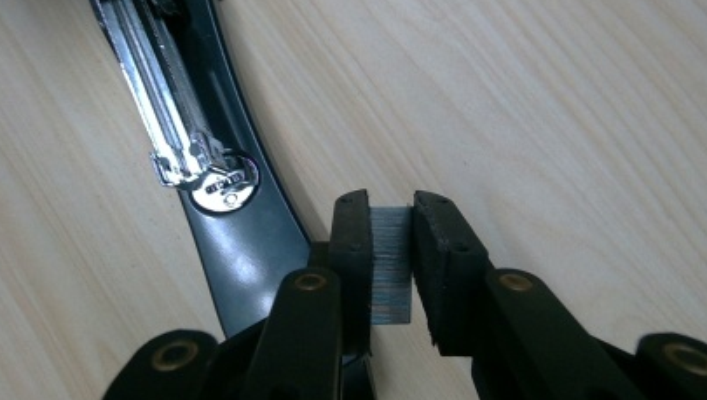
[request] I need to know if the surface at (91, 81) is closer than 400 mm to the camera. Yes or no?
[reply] Yes
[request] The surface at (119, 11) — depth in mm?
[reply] The depth is 143 mm.
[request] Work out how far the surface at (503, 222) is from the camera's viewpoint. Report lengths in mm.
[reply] Roughly 162 mm from the viewpoint.
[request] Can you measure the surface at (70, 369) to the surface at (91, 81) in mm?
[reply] It comes to 130 mm.
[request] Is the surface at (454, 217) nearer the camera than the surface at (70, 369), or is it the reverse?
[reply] It looks like the surface at (454, 217) is nearer.
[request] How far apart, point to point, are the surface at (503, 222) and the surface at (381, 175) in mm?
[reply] About 56 mm, straight-line.
